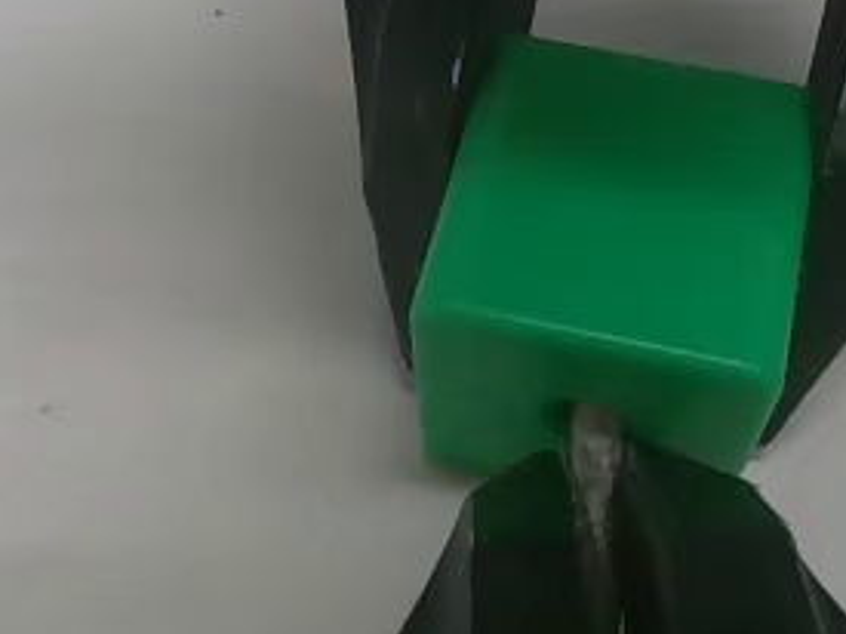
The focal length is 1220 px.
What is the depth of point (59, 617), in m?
0.103
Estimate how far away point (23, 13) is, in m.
0.147
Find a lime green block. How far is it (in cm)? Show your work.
Location: (616, 253)
Edge pixels: (432, 245), (791, 299)
Apparent size = √((791 - 432)² + (299 - 245)²) = 363 px
True size ≈ 2.7 cm
Distance from the camera = focal length · true size / apparent size = 1220 · 2.7 / 363 = 9.1 cm
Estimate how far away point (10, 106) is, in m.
0.138
